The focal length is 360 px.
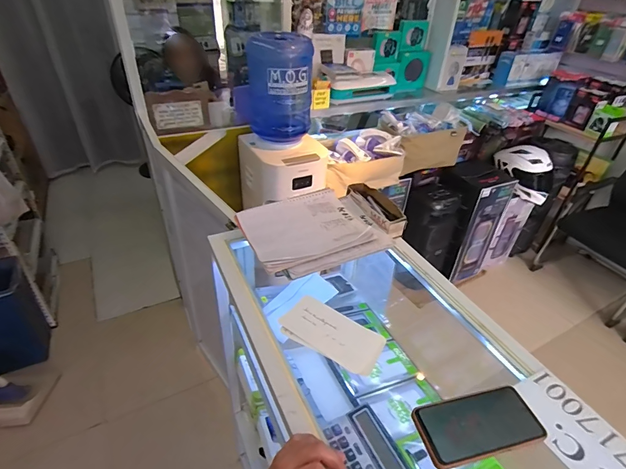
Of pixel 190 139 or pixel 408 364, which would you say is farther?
pixel 190 139

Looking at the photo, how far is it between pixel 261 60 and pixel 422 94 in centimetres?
130.0

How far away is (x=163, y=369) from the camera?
5.717ft

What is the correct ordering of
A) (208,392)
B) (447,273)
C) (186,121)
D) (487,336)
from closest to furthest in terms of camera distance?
(487,336), (186,121), (208,392), (447,273)

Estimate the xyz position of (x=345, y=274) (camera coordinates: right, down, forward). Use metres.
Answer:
(0.096, 0.116, 1.056)

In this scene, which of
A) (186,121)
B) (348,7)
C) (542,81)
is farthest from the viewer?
(542,81)

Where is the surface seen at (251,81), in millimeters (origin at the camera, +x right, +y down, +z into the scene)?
(-235, -585, 1374)

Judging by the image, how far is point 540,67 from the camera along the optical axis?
2.333 metres

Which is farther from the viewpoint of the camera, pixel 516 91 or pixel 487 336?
pixel 516 91

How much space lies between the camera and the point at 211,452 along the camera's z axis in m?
1.666

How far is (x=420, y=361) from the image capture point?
879mm

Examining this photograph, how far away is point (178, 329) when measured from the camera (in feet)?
6.173

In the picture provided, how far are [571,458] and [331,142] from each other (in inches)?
62.61

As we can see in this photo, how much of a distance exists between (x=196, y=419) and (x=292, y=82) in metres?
1.541

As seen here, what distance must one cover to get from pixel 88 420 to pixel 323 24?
2168 mm

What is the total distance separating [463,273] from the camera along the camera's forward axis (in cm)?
224.8

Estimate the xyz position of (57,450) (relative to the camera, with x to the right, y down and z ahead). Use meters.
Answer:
(-1.065, 0.899, 1.506)

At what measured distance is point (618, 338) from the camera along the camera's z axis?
6.694ft

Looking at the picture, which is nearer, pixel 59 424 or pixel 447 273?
pixel 59 424

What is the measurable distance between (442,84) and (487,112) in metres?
0.315

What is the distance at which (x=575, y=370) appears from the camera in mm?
1785

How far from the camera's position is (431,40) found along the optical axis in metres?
2.125

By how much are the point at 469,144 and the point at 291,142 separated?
3.971ft
